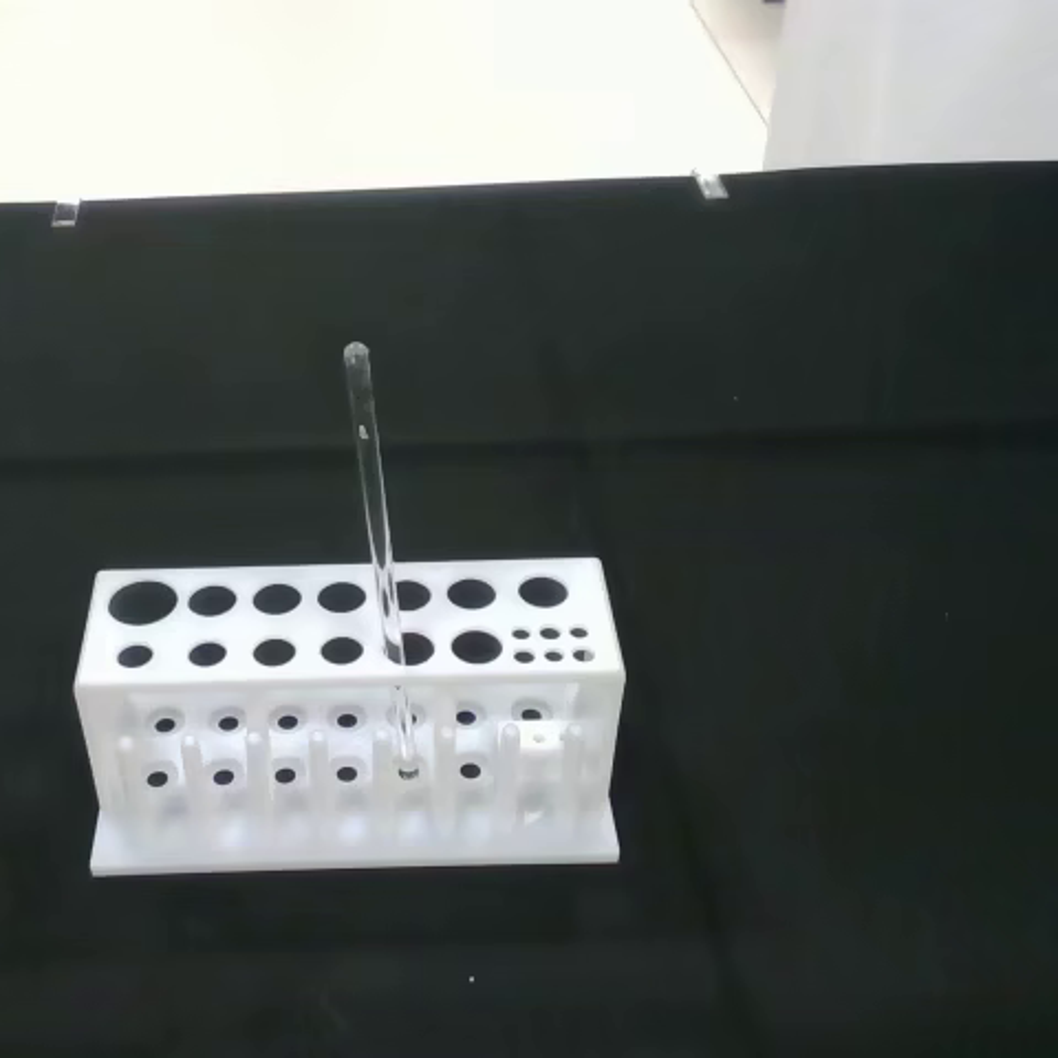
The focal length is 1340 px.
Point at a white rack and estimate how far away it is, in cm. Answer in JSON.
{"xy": [232, 693], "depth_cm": 55.9}
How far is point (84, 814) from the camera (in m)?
0.614
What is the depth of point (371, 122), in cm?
242.6
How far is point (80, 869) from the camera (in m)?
0.591
